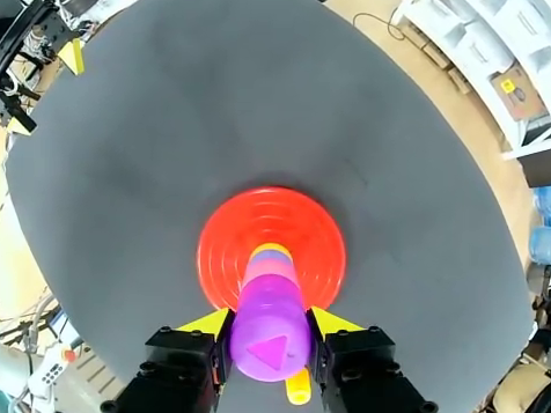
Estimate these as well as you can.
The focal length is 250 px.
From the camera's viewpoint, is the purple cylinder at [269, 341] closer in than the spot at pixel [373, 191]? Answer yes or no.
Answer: Yes.
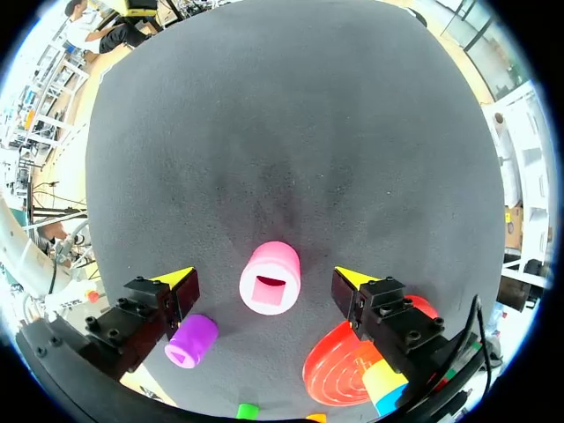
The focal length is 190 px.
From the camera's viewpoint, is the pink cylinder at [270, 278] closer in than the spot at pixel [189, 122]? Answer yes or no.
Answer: Yes.
